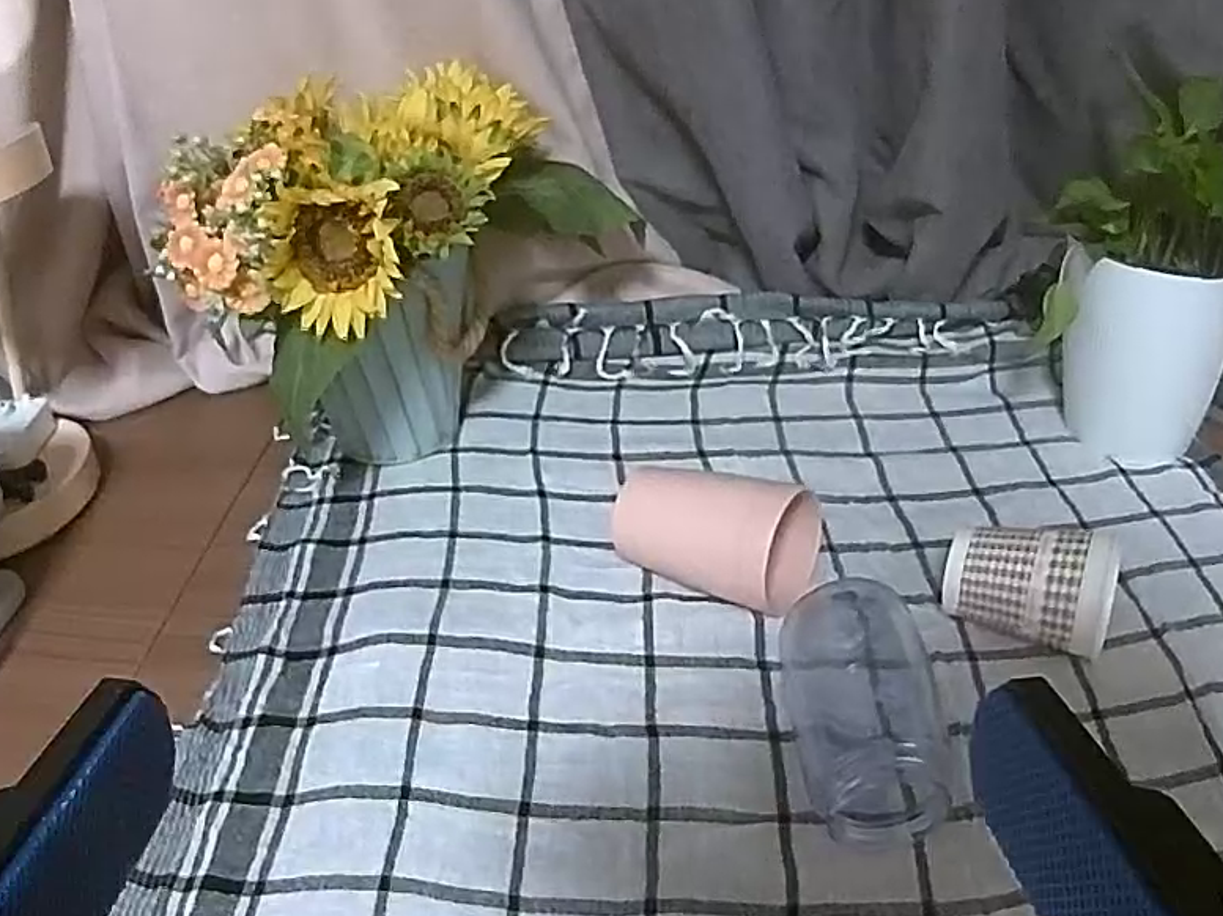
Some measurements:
1. Moving your eyes upward from the bottom of the picture, which do you hit first: the houndstooth paper cup seen at (1030, 586) or the sunflower vase seen at (394, 381)?
(A) the sunflower vase
(B) the houndstooth paper cup
B
2. After spinning the image half a turn, is the sunflower vase seen at (394, 381) on the left-hand side?
(A) yes
(B) no
B
3. To tow the white potted plant seen at (1149, 351) further from the centre of the photo, which side of it should the rope be tied to, left or right?
(A) left
(B) right
B
4. Asked to hand over the right-hand one of the two as seen in the picture, which would you give, the sunflower vase seen at (394, 381) or the pink cup seen at (718, 534)?
(A) the sunflower vase
(B) the pink cup
B
5. Which word wrongly describes where the pink cup seen at (718, 534) is relative to the white potted plant seen at (1149, 351), left or right?
(A) right
(B) left
A
6. If you slide a sheet of paper up over the printed photo from its bottom edge, which of the houndstooth paper cup seen at (1030, 586) or the white potted plant seen at (1149, 351) gets hidden first?
(A) the houndstooth paper cup
(B) the white potted plant
A
